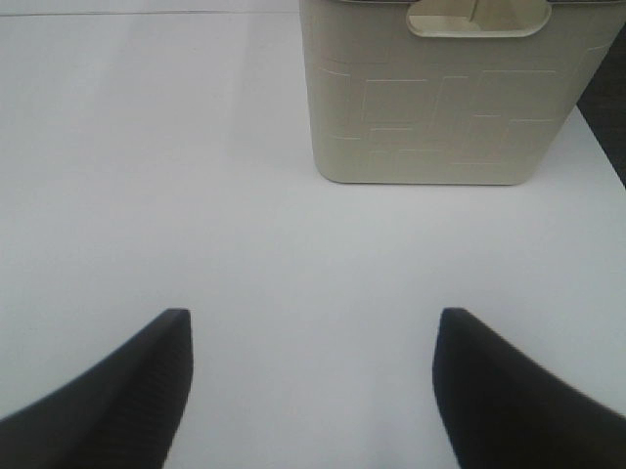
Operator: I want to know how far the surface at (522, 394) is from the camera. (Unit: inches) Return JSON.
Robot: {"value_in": 3.2}
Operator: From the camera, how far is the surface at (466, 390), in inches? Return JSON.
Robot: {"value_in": 4.0}
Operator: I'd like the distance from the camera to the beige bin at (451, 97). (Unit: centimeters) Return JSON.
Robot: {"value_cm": 37.5}
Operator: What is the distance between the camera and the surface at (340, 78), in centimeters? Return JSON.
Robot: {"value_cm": 36.4}
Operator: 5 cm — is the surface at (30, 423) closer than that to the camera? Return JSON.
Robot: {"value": false}
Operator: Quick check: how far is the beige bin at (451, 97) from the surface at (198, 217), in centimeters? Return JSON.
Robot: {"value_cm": 24.1}
